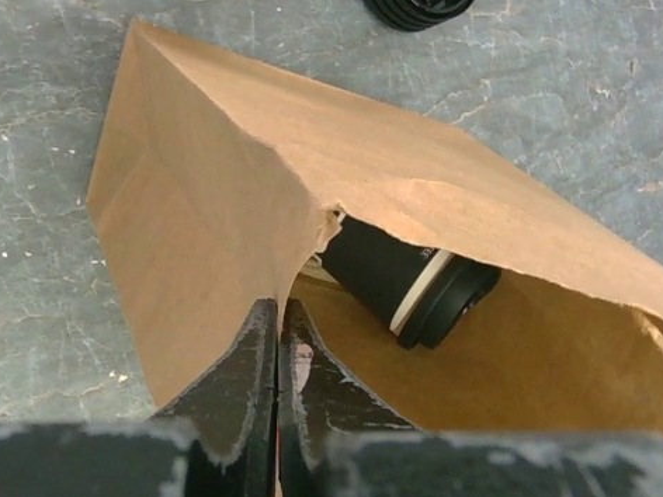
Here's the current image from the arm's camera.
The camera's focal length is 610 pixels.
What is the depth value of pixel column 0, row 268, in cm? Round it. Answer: About 36 cm.
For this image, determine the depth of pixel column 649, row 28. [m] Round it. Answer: It's roughly 0.71 m from the lens.
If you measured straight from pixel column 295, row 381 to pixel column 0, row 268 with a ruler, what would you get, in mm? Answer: Best guess: 331 mm.
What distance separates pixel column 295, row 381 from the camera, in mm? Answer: 96 mm from the camera.
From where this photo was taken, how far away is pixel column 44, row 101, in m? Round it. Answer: Roughly 0.37 m.
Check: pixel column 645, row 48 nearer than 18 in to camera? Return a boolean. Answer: false
